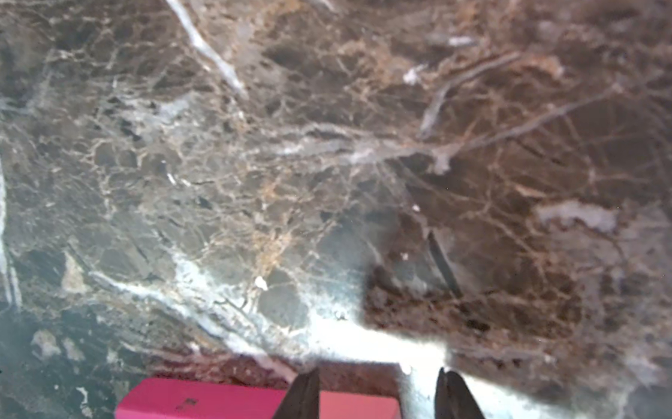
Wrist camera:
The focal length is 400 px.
Distance from camera to the point at (528, 283): does it exceed 5 cm? Write 1 for yes and 0 for no.
1
Say the depth of the point at (458, 301).
approximately 10.1 cm
what is distance between the point at (321, 187) and the point at (614, 201)
approximately 6.8 cm
Less than 4 cm between the lens and the point at (600, 390)? Write 1 for yes and 0 for no.
0
Find the depth of the point at (614, 201).
approximately 8.0 cm
Camera-to-point at (321, 187) range?
approximately 10.8 cm
As seen in the photo, which lies farther from the camera: the point at (585, 267) or the point at (111, 164)?
the point at (111, 164)
